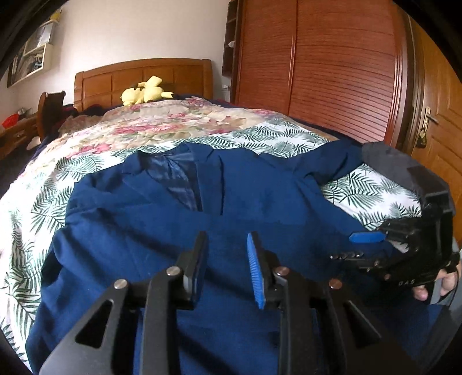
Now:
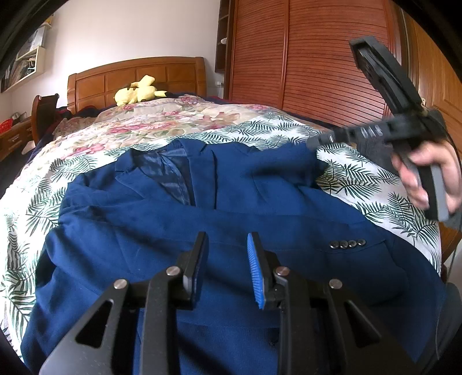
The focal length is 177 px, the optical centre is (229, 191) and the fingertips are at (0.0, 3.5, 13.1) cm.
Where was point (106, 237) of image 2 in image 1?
[115, 240]
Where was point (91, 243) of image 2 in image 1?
[100, 246]
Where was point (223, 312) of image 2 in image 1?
[226, 315]
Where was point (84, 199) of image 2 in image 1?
[92, 201]
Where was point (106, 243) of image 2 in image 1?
[115, 246]
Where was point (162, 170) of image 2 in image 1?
[169, 174]
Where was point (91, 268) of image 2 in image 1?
[101, 270]
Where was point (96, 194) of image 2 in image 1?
[104, 196]
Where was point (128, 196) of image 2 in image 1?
[135, 199]
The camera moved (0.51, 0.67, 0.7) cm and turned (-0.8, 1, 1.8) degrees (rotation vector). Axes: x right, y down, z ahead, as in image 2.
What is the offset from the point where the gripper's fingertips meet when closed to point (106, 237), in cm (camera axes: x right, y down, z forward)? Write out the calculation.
Match in image 1: (115, 240)
Lens distortion: too large to triangulate
Depth by eye ≈ 14.8 cm
Right of the camera ≈ -12.9 cm
Down from the camera ≈ 4.7 cm
From the fingertips = (right, down, depth) − fingertips = (-12.9, 4.7, 14.8) − (0.0, 3.5, 13.1) = (-12.9, 1.2, 1.7) cm
Between the fingers? no
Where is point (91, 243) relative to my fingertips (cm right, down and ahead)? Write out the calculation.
Match in image 1: (100, 246)
Lens distortion: too large to triangulate
Depth by eye ≈ 14.0 cm
Right of the camera ≈ -14.6 cm
Down from the camera ≈ 5.5 cm
From the fingertips = (right, down, depth) − fingertips = (-14.6, 5.5, 14.0) − (0.0, 3.5, 13.1) = (-14.6, 2.0, 0.9) cm
Between the fingers? no
